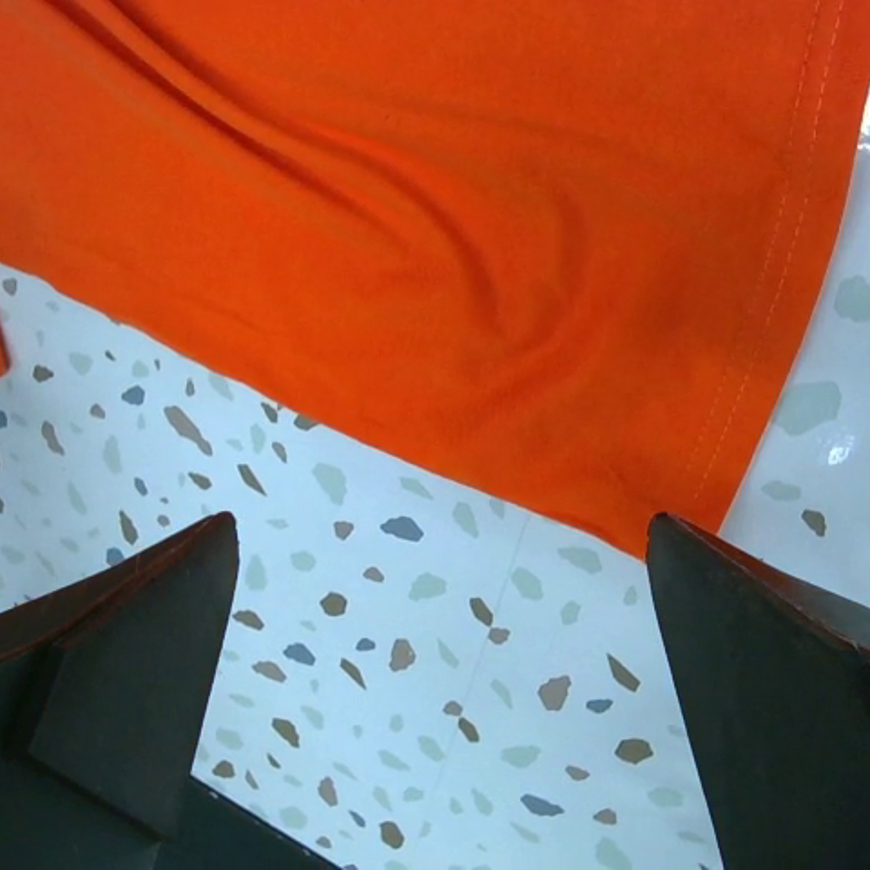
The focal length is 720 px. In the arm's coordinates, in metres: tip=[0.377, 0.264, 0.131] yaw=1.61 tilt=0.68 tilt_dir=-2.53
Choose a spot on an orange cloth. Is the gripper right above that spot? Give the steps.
Orange cloth: at (515, 240)
Where the gripper would land: (578, 401)
Offset right in the picture ≈ -0.024 m
Offset up in the picture ≈ 0.055 m
Picture right, in the arm's axes = (cos(yaw), sin(yaw)) = (cos(1.61), sin(1.61)) = (-0.039, 0.999)
Picture up, in the arm's axes = (-sin(yaw), cos(yaw)) = (-0.999, -0.039)
Move = offset right × picture right + offset up × picture up = -0.024 × (-0.039, 0.999) + 0.055 × (-0.999, -0.039) = (-0.054, -0.026) m
New position = tip + move = (0.377, 0.264) + (-0.054, -0.026) = (0.323, 0.238) m
Length of the move = √((-0.054)² + (-0.026)²) = 0.060 m
Lined up (within 0.02 m)? 0.060 ≥ 0.02, so no
